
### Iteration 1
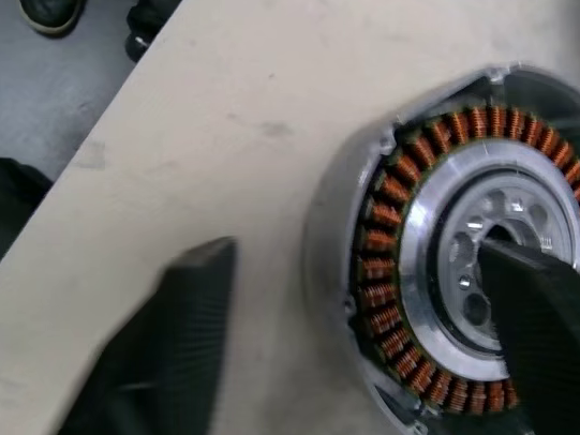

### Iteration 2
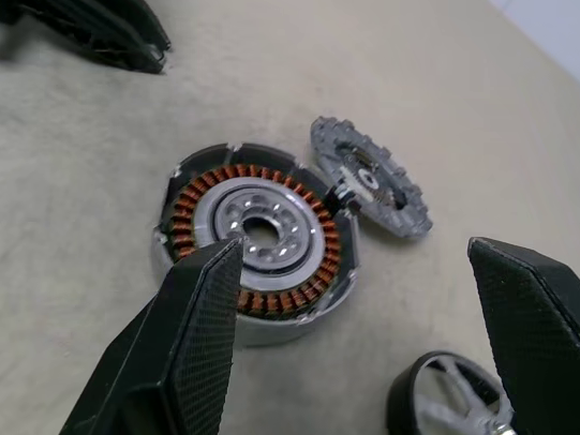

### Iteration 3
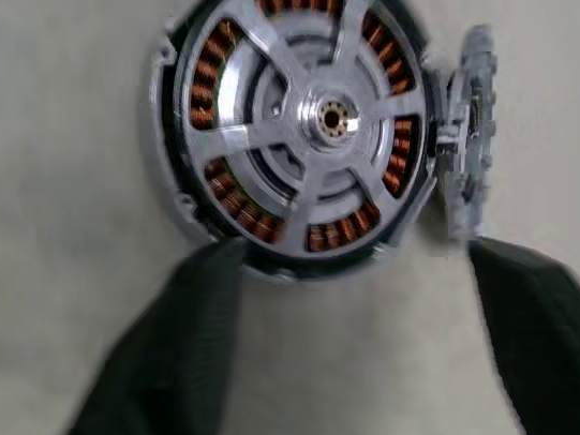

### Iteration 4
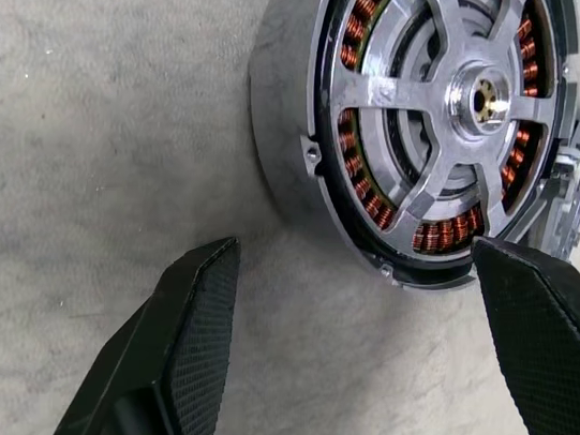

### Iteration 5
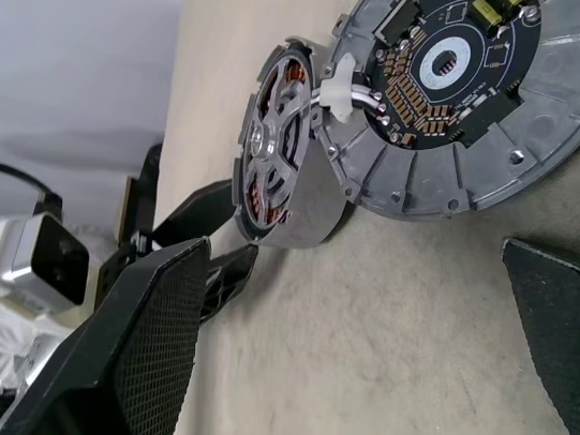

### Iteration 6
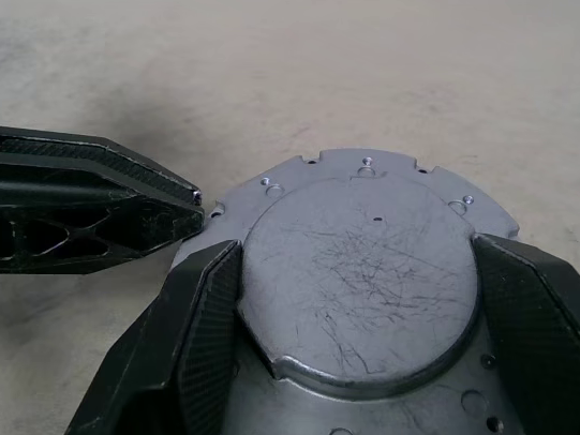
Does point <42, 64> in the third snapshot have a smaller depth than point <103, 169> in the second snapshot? yes
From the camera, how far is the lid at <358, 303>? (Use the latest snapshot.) 9.0 centimetres
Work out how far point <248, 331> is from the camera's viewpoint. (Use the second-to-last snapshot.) 24.4 centimetres
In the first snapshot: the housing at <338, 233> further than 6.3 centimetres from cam yes
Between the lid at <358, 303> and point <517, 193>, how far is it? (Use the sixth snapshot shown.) 9.6 centimetres
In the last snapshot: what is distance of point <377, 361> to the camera 8.1 centimetres
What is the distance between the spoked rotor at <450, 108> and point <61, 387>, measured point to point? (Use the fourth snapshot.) 11.0 centimetres
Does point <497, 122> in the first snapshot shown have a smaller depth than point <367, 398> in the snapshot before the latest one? yes
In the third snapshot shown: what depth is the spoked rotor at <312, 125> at 11.6 centimetres
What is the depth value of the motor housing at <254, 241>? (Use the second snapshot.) 19.1 centimetres
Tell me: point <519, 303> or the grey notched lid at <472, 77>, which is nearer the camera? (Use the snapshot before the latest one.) point <519, 303>
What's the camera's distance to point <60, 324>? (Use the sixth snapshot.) 13.3 centimetres
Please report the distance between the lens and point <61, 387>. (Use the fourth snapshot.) 9.3 centimetres
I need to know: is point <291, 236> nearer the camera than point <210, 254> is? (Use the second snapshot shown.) no
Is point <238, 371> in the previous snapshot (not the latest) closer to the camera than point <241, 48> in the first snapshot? no
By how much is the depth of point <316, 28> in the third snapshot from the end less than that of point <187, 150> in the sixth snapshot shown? 10.8 centimetres
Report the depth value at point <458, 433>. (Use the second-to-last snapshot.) 11.0 centimetres
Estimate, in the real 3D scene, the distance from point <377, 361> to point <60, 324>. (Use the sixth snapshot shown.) 10.2 centimetres
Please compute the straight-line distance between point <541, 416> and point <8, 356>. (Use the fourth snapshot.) 10.0 centimetres
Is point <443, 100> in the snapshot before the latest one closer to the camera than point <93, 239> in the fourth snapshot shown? no
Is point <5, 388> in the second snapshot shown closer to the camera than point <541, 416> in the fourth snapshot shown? no
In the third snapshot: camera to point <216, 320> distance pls 7.5 centimetres
